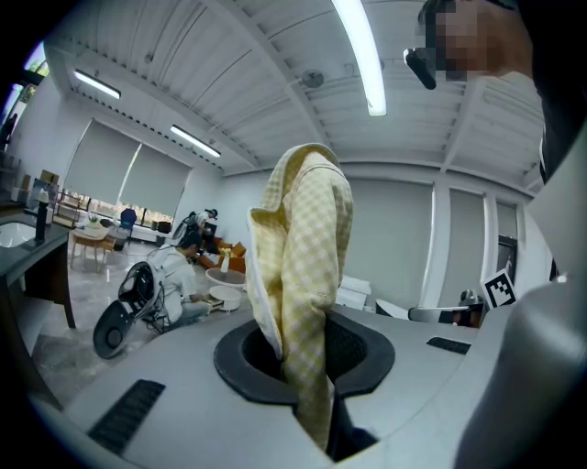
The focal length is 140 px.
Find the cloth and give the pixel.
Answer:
(307,248)

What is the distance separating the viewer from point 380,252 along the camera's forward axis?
6.370ft

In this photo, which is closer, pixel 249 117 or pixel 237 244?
pixel 249 117

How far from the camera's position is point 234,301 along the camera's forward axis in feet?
5.239

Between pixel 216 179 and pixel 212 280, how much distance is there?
406.2 centimetres

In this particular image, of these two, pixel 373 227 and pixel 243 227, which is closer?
pixel 373 227

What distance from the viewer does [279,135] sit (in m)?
2.206

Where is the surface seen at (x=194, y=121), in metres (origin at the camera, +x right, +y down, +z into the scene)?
(-1.897, -2.072, 1.778)

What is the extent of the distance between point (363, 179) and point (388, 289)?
190.0 cm

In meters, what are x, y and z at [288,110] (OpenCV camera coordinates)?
(-0.141, -1.798, 1.626)

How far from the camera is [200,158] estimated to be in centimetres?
352.5

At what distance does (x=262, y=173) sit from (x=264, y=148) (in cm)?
74.5

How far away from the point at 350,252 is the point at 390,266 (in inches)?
25.28

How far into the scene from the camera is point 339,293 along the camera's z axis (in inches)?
59.07

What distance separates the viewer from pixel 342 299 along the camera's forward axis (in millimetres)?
1470

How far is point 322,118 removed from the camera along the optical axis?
166.7 cm

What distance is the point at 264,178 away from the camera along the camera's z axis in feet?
10.808
